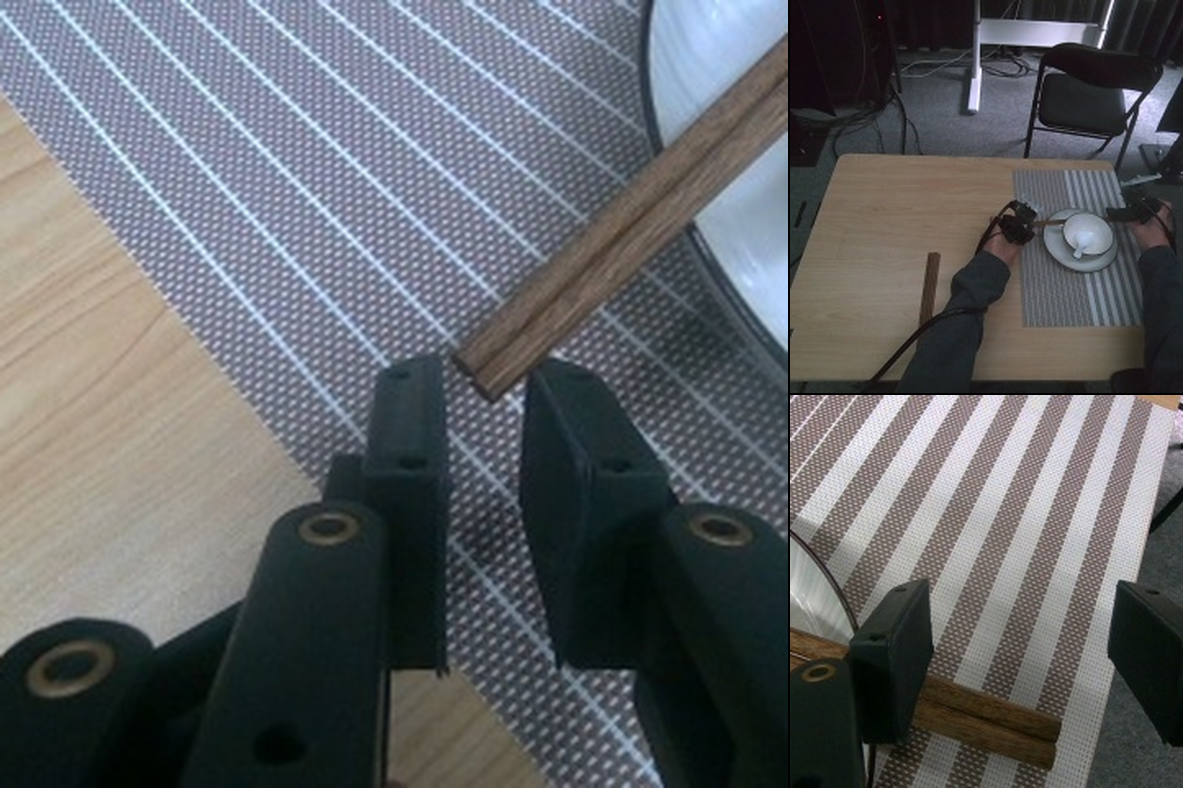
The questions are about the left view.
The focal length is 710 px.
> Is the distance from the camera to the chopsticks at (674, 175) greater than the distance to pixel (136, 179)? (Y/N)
N
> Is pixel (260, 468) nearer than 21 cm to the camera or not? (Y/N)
Y
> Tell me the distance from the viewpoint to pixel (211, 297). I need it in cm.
14.8 cm
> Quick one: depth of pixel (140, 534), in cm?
13.0 cm
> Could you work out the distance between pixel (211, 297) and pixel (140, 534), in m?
0.049 m
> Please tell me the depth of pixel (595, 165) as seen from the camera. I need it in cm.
14.8 cm
